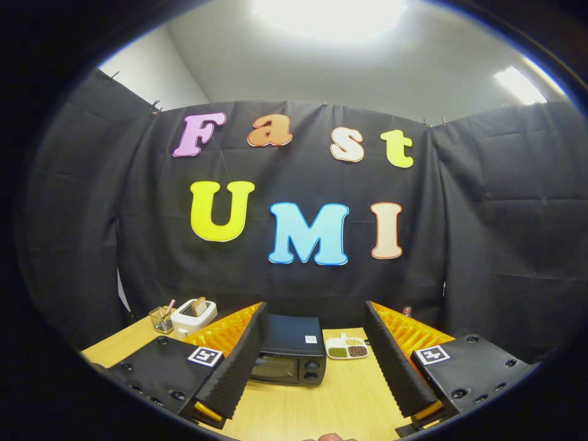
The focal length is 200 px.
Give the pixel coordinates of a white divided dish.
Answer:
(346, 349)

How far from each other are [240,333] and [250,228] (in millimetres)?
761

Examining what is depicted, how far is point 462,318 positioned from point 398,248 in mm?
564

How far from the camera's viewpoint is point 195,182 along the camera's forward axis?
2.772 feet

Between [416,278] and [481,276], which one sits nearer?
[481,276]

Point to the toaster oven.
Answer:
[290, 356]

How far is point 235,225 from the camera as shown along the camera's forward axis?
83.1cm

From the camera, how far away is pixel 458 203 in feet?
2.49

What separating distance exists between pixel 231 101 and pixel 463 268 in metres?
1.64

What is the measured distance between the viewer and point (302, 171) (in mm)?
886

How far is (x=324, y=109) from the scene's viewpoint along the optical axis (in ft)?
3.15

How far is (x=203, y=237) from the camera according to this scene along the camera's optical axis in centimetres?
81.4

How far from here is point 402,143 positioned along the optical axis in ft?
3.10

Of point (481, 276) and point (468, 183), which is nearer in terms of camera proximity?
point (481, 276)

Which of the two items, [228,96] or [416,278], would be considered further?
[228,96]

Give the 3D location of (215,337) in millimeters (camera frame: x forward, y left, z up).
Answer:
(83, 46, -73)

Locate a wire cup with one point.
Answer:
[160,320]

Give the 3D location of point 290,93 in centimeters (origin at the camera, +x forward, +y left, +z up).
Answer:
(141.4, 7.9, 130.6)

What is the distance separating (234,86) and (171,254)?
1.74 m

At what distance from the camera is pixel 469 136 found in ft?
2.25

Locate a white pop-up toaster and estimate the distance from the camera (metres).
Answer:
(193, 315), 0.532 metres
